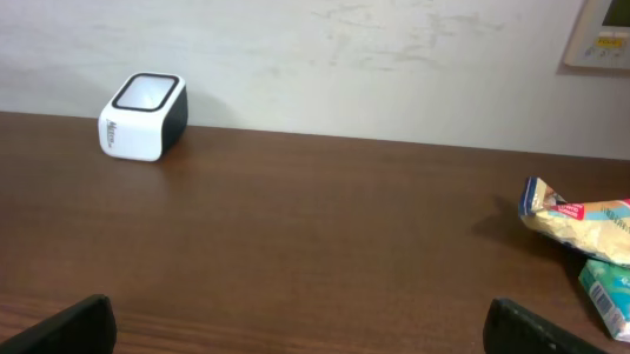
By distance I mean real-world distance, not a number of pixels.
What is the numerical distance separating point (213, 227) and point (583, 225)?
0.354 m

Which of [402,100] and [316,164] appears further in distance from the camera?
[402,100]

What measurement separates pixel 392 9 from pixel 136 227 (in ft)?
1.441

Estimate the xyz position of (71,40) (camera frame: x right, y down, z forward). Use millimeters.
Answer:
(-379, -212, 572)

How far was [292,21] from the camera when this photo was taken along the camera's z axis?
1.809 feet

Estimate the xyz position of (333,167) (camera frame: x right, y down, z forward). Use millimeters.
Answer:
(26, -13, 542)

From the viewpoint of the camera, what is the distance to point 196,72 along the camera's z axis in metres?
0.592

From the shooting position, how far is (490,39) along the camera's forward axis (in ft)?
1.824

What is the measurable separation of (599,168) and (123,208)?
2.234ft

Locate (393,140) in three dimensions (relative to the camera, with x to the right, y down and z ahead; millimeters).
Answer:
(129, -60, 638)

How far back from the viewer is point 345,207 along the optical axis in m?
0.456

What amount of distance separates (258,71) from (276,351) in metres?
0.430

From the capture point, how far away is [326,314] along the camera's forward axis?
12.32 inches

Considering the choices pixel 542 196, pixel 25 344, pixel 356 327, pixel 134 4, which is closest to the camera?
pixel 25 344

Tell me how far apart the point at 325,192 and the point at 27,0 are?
0.529 m

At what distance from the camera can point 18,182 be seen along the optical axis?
1.467 feet

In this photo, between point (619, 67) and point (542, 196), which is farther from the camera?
point (619, 67)

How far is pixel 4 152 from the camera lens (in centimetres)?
50.9

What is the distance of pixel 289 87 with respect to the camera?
0.600m

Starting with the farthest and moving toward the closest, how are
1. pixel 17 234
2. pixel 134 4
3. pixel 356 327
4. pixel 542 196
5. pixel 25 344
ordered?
pixel 134 4 > pixel 542 196 > pixel 17 234 > pixel 356 327 > pixel 25 344

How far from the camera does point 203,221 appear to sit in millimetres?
408

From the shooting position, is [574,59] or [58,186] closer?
[58,186]

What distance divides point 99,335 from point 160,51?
57.5cm
